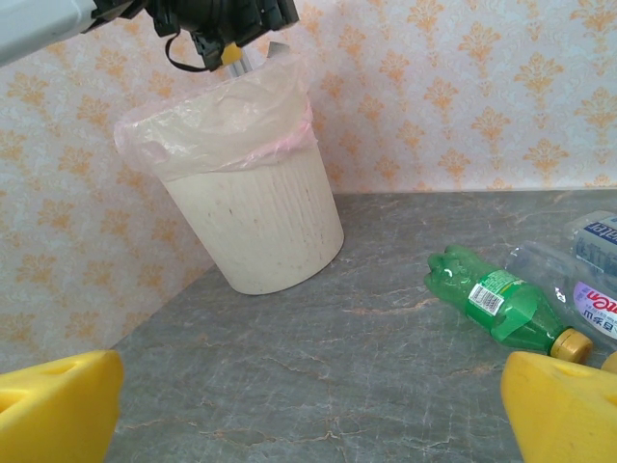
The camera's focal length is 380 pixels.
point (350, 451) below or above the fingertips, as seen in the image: below
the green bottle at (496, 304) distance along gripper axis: 0.204 m
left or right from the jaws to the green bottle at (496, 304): right
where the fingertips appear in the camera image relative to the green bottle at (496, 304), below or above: below
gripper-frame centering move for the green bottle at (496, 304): right 0.165 m, then down 0.136 m
